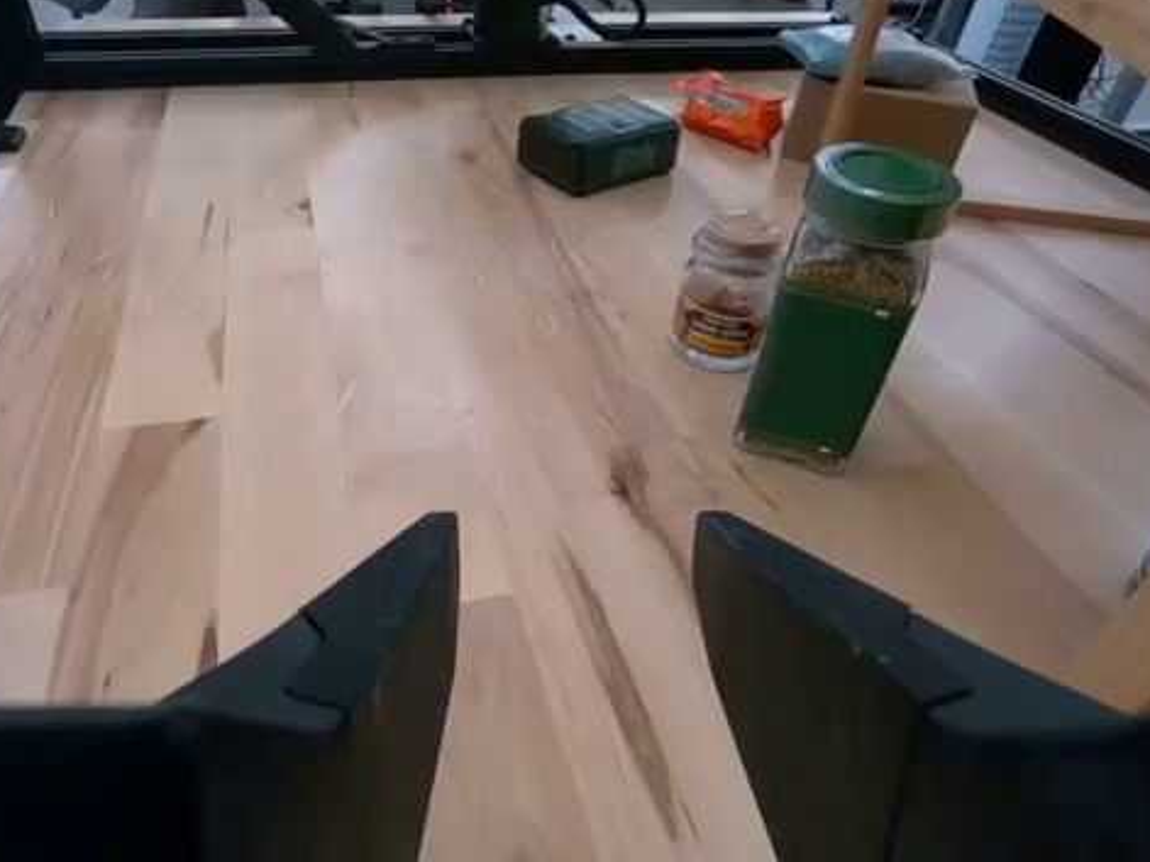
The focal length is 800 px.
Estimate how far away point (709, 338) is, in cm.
33.3
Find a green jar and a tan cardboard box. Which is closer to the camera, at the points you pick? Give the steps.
Green jar: at (885, 194), depth ≈ 23.1 cm
Tan cardboard box: at (916, 120), depth ≈ 48.0 cm
Comparison: 23.1 < 48.0
Answer: green jar
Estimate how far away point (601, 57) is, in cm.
63.6
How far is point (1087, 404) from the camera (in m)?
0.337
